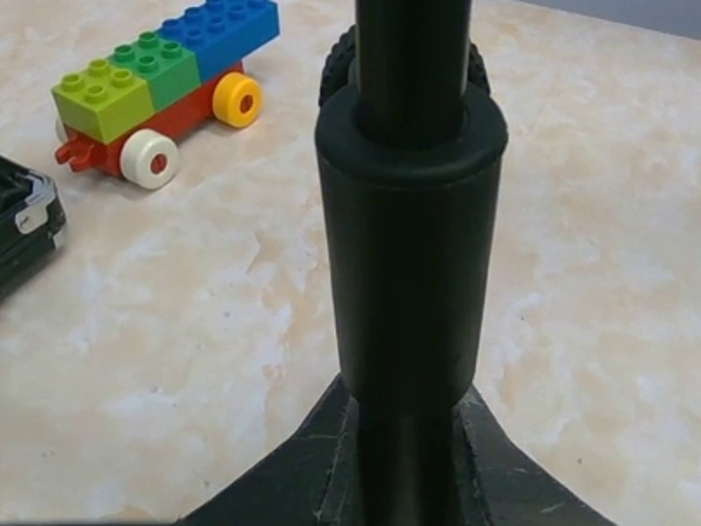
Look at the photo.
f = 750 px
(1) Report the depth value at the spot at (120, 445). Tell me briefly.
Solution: The camera is separated from the spot at (120, 445) by 280 millimetres.
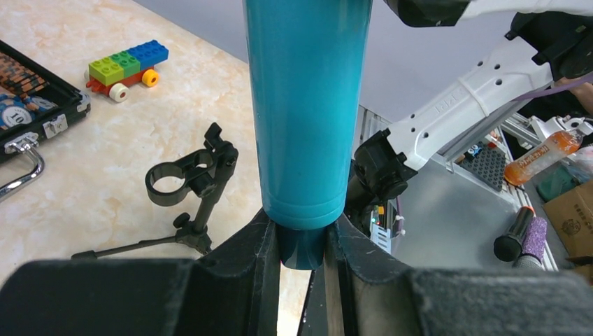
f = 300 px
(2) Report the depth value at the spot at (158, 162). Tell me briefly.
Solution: The camera is separated from the spot at (158, 162) by 438 millimetres.
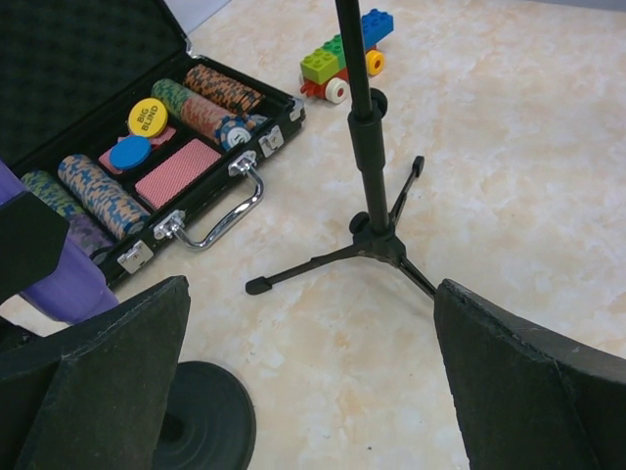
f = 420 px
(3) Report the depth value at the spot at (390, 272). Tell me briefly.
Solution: The camera is separated from the spot at (390, 272) by 364 millimetres.
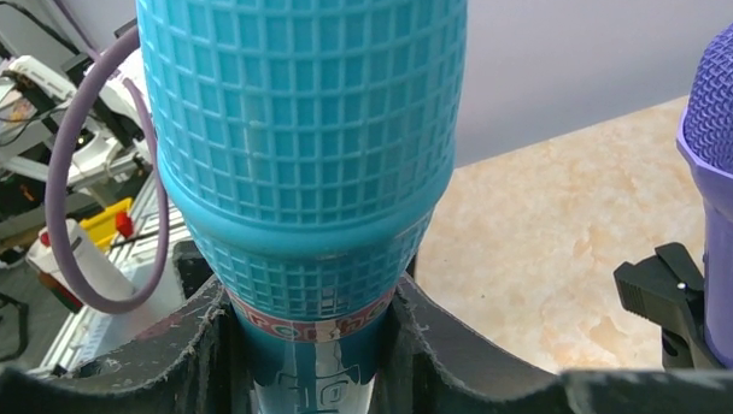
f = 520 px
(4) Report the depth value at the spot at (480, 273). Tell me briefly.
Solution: The camera is separated from the spot at (480, 273) by 619 millimetres.
